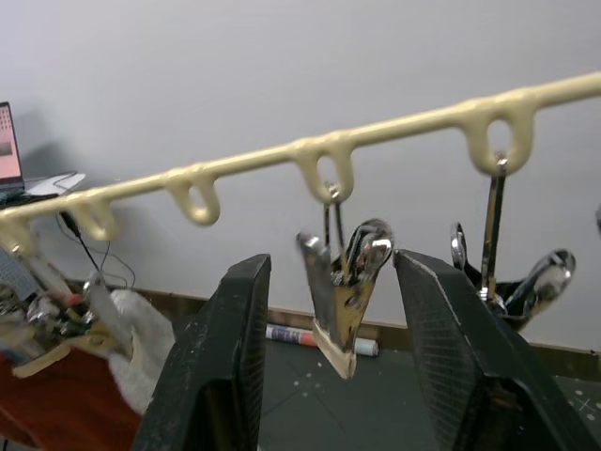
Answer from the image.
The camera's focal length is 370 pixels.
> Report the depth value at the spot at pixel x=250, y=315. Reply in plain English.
Estimated at 72mm.
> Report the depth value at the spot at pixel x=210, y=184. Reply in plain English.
Estimated at 115mm.
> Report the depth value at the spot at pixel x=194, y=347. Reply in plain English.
Estimated at 66mm.
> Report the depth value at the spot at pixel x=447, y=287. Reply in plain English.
Estimated at 74mm.
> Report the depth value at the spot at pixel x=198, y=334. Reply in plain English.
Estimated at 69mm.
